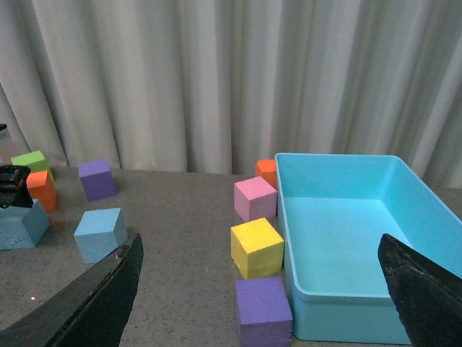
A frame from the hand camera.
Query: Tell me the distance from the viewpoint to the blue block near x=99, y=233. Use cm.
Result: About 42.3cm.
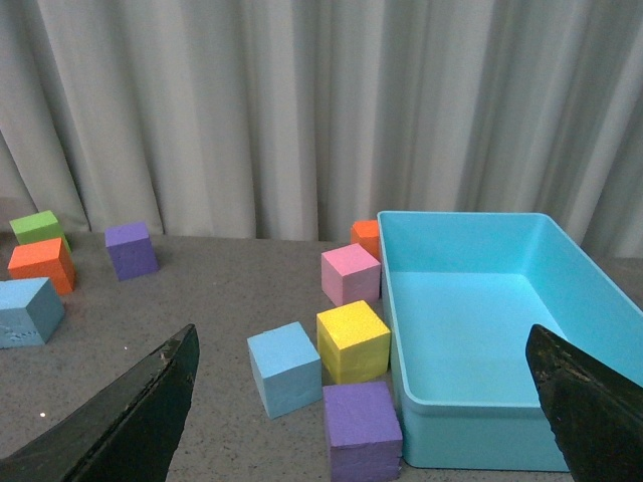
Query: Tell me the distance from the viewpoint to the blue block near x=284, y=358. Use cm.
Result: About 38.9cm.
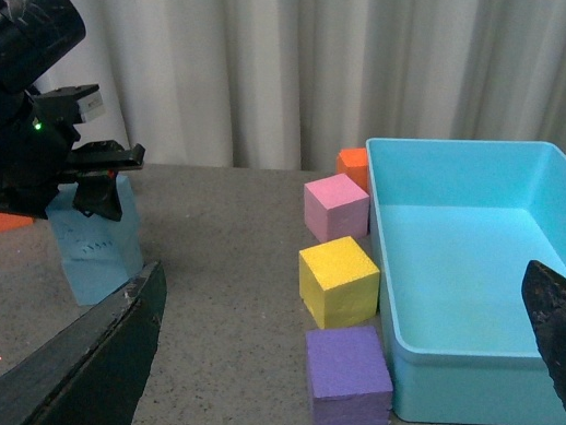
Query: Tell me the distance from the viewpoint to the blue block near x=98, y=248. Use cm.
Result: About 41.0cm.
